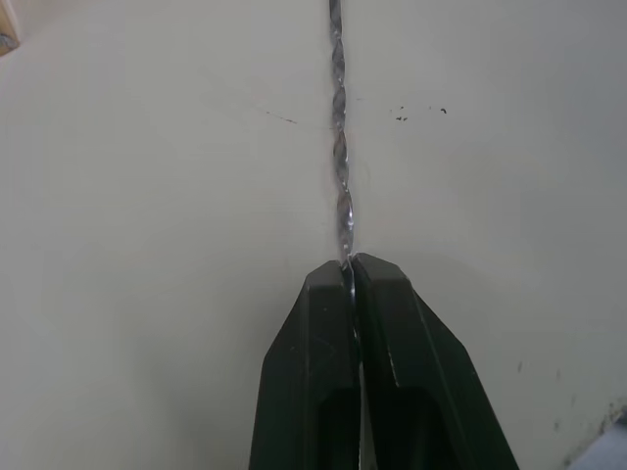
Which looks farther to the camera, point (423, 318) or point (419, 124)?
point (419, 124)

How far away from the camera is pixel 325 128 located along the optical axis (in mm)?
116

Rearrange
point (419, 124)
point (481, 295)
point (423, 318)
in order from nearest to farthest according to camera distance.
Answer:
1. point (423, 318)
2. point (481, 295)
3. point (419, 124)

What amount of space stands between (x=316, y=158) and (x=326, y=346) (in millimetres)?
65

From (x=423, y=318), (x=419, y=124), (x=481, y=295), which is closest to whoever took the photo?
(x=423, y=318)

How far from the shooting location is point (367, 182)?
0.352 feet

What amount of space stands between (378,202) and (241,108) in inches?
2.18

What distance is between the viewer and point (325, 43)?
0.420 ft

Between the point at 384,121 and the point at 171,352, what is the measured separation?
0.085 metres

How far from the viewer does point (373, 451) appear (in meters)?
0.077

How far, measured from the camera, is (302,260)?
9.9cm

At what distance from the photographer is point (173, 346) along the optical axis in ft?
0.304

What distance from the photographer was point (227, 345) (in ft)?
0.297

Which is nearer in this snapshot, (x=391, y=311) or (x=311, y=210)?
(x=391, y=311)

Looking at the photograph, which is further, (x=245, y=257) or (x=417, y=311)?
(x=245, y=257)

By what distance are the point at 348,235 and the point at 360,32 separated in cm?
7.4

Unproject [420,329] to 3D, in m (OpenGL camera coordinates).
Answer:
(0.018, -0.016, -0.066)

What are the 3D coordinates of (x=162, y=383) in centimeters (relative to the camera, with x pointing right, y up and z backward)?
(-3.5, -3.4, -8.8)

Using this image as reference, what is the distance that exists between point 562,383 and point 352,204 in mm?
63

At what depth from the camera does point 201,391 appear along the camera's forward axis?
0.085 meters

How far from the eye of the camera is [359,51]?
125 millimetres

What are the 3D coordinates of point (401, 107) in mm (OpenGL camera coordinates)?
(26, 39, -115)

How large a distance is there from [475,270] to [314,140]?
5.8 cm
